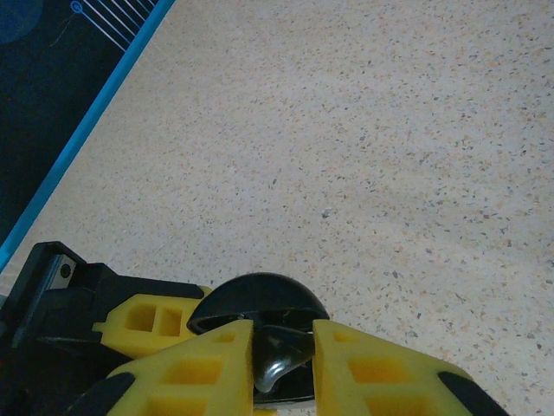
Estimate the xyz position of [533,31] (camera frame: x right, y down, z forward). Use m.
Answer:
(0.188, -0.132, 0.248)

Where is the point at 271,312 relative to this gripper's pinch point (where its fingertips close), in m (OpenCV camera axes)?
(-0.003, -0.004, 0.010)

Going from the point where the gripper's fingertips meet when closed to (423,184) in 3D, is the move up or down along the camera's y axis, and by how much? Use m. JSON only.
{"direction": "up", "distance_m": 0.054}

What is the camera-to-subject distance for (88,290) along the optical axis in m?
0.12

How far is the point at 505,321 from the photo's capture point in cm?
18.7

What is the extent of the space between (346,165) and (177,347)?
0.757 feet

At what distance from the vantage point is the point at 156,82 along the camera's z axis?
50.5 centimetres

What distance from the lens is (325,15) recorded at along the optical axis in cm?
37.5

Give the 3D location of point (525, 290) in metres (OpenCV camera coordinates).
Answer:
(0.138, 0.044, 0.188)

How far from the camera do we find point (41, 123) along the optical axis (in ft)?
1.85

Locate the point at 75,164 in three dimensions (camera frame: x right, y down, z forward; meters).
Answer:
(-0.317, -0.074, 0.527)

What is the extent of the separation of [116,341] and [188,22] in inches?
21.67

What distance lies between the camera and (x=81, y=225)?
44.3 cm

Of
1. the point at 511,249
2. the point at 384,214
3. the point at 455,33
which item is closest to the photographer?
the point at 511,249

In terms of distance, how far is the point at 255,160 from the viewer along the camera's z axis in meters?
0.33

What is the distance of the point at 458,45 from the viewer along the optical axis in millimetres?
274

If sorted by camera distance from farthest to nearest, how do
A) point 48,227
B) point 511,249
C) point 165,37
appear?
point 165,37, point 48,227, point 511,249

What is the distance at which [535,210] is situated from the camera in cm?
20.1

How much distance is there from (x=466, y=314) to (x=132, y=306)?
181mm

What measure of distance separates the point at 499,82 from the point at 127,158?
0.42 metres

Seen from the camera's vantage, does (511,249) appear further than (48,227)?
No

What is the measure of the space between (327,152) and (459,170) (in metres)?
0.11

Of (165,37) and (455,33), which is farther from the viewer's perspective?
(165,37)

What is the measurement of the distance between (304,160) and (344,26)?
0.529ft

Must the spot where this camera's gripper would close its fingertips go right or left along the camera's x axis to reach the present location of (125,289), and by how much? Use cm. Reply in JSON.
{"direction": "left", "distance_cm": 5.9}

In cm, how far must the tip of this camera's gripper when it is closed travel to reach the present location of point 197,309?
3.3

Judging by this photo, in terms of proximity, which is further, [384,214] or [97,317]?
[384,214]
